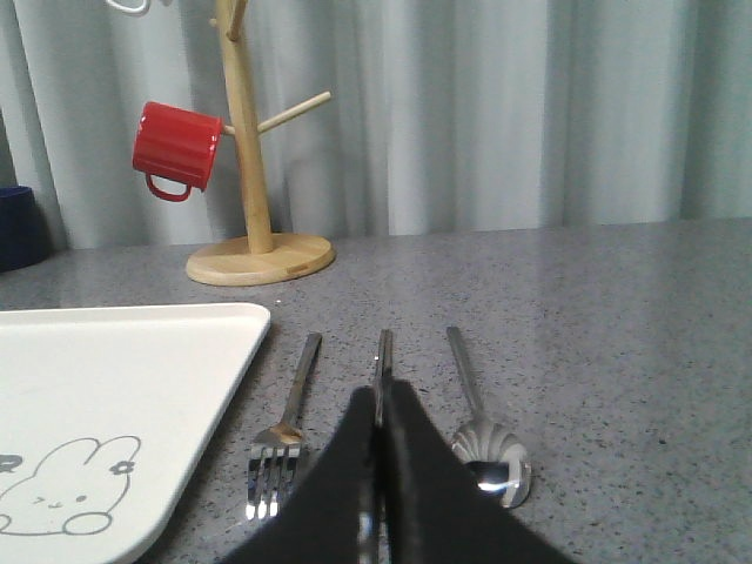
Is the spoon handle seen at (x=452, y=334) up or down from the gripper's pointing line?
down

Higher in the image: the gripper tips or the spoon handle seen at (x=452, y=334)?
the spoon handle seen at (x=452, y=334)

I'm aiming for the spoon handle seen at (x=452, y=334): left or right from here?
right

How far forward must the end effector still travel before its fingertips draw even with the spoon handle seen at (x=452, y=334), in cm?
27.2

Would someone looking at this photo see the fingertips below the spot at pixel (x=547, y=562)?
no

